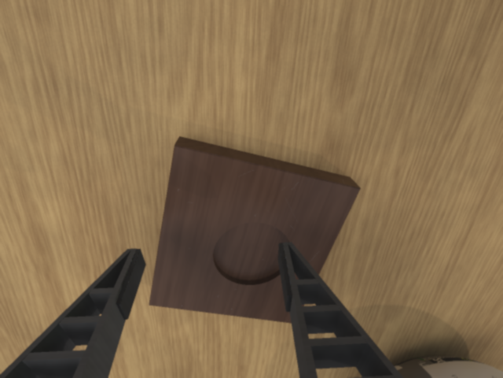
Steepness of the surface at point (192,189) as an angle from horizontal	0 deg
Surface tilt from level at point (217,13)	0 deg
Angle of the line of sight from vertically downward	26 deg
